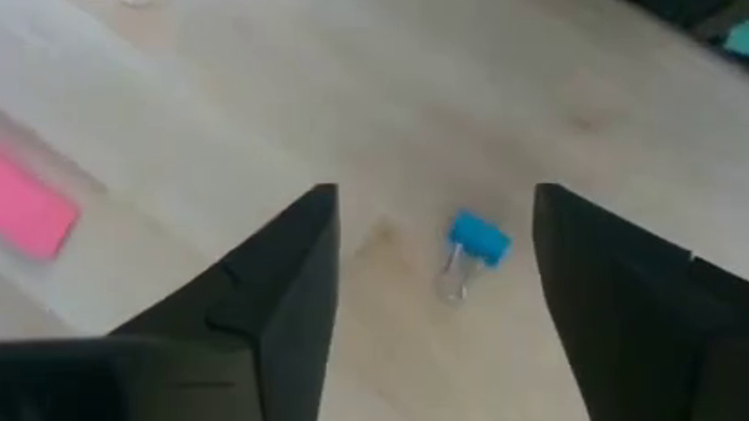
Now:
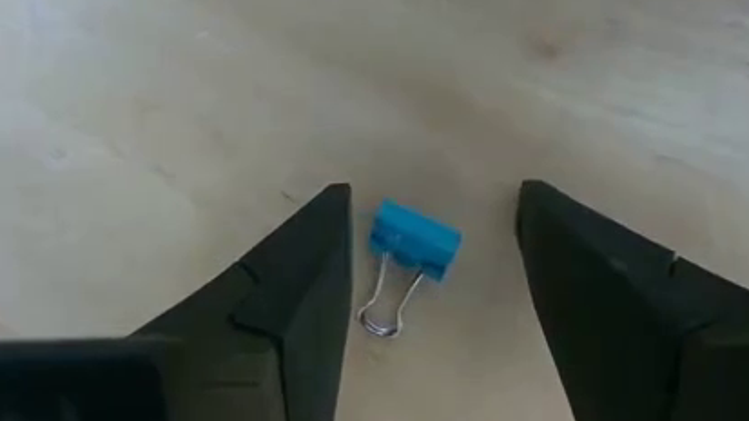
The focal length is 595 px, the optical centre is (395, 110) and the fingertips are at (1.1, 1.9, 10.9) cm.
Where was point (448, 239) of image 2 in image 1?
[501, 240]
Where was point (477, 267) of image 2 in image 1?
[519, 264]
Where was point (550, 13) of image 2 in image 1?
[589, 102]
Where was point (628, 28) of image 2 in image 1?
[642, 117]
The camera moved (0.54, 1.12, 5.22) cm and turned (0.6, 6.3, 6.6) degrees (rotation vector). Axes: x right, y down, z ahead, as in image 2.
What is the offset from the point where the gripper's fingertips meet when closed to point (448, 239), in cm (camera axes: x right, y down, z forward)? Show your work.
Same point in image 1: (501, 240)
Lens distortion: small
With the camera's turn undone = (501, 240) rotated by (-0.6, -6.3, -6.6) degrees = (449, 235)
Shift in y = 235 − 239 = -4 px, too small to triangulate
Depth by eye ≈ 9.8 cm
Right of the camera = (x − centre x) × depth / focal length = (448 − 395) × 9.8 / 595 = 0.9 cm
Down from the camera = (y − centre y) × depth / focal length = (239 − 110) × 9.8 / 595 = 2.1 cm
Offset = (right, down, depth) − fingertips = (0.9, 2.1, 9.8) − (1.1, 1.9, 10.9) = (-0.2, 0.2, -1.1) cm
Between the fingers? yes
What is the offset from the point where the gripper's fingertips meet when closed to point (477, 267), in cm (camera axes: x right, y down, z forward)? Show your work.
Same point in image 1: (519, 264)
Lens distortion: small, but the shift is too small to rely on once the turn is undone
Depth by eye ≈ 10.2 cm
Right of the camera = (x − centre x) × depth / focal length = (477 − 395) × 10.2 / 595 = 1.4 cm
Down from the camera = (y − centre y) × depth / focal length = (267 − 110) × 10.2 / 595 = 2.7 cm
Offset = (right, down, depth) − fingertips = (1.4, 2.7, 10.2) − (1.1, 1.9, 10.9) = (0.3, 0.8, -0.7) cm
Between the fingers? yes
